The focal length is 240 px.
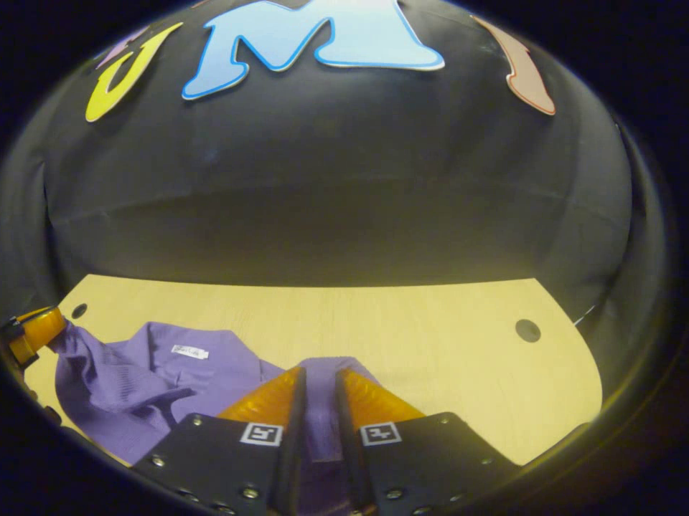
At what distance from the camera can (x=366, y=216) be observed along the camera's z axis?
305 millimetres

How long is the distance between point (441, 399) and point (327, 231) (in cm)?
28.4

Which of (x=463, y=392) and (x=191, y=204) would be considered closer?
(x=463, y=392)

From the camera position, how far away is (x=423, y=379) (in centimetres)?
22.3

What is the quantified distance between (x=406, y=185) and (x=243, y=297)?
31.0cm

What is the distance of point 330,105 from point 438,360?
374mm

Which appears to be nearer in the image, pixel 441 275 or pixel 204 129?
pixel 204 129

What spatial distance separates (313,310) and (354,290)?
0.081 meters

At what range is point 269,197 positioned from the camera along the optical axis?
0.935 ft

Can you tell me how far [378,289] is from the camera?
1.235 ft

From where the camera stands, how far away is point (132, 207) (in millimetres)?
276

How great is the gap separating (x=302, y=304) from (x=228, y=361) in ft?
0.501

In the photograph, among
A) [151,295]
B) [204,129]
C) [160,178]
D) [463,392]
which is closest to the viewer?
[463,392]

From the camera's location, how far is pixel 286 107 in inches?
8.53

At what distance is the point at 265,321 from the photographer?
0.300 meters

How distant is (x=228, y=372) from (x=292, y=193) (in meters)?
0.258

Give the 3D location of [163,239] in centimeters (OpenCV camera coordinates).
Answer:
(-31.7, -4.0, 31.4)

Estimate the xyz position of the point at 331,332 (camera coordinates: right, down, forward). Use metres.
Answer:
(-0.015, 0.112, 0.289)

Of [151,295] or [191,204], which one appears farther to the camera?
[151,295]

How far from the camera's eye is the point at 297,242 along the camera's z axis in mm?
326

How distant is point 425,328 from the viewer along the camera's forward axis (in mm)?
297

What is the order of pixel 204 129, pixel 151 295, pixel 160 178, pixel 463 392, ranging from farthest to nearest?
pixel 151 295 → pixel 160 178 → pixel 204 129 → pixel 463 392

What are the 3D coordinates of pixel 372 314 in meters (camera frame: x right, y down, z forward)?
(0.042, 0.092, 0.324)
